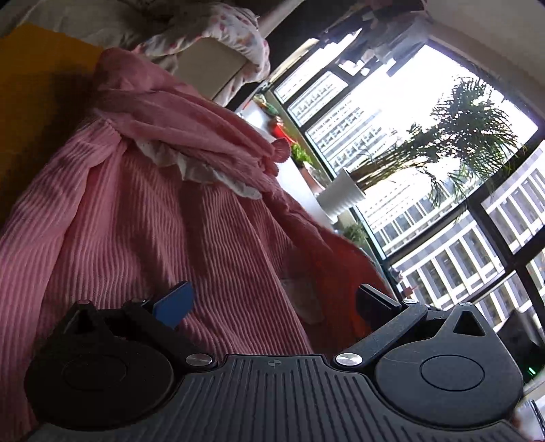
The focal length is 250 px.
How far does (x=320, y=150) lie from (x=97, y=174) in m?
2.784

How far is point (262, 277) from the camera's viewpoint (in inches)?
7.58

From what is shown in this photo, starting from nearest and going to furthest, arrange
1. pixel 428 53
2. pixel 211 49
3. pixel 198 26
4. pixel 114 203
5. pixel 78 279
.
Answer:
pixel 78 279, pixel 114 203, pixel 198 26, pixel 211 49, pixel 428 53

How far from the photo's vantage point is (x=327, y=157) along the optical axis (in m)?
2.645

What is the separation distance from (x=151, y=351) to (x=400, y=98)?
8.620 ft

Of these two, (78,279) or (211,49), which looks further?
(211,49)

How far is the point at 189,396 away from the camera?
0.046 m

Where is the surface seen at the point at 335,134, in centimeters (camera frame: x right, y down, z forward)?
(68.9, -98.9, 262.7)

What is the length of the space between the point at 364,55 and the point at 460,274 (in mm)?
2271

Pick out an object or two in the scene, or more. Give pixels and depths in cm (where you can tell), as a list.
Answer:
- floral cloth (235, 30): 64.9 cm
- pink ribbed garment (163, 231): 15.8 cm
- orange table (37, 88)
- large window (442, 169)
- white pot (340, 195): 195.2 cm

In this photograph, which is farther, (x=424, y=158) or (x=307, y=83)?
(x=307, y=83)

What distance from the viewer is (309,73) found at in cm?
306.9

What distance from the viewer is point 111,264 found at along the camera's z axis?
120mm

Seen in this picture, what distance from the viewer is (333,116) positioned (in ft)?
8.762

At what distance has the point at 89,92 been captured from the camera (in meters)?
0.176

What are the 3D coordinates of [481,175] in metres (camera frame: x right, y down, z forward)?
(1.612, -0.381, 1.447)

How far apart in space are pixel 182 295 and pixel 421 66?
9.028 ft

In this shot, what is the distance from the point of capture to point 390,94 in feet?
6.901
